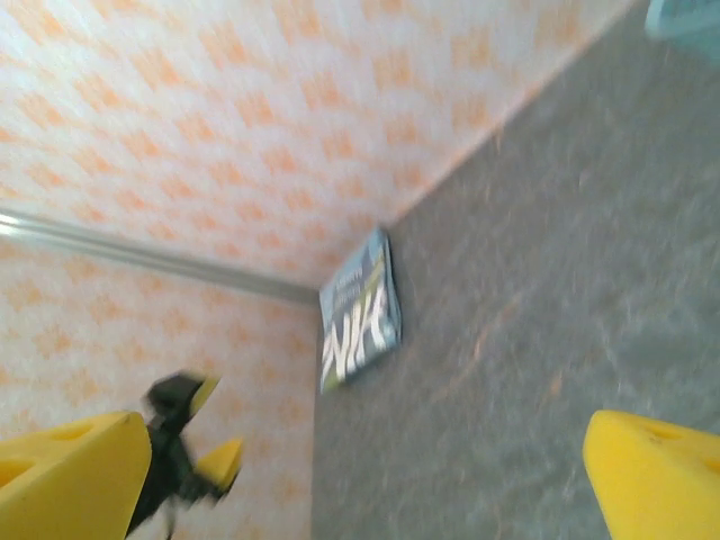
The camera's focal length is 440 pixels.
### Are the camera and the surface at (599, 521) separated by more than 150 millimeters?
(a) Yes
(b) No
(a) Yes

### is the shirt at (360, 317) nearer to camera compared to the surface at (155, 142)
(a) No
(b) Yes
(a) No

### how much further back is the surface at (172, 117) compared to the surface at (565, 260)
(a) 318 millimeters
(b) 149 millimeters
(b) 149 millimeters

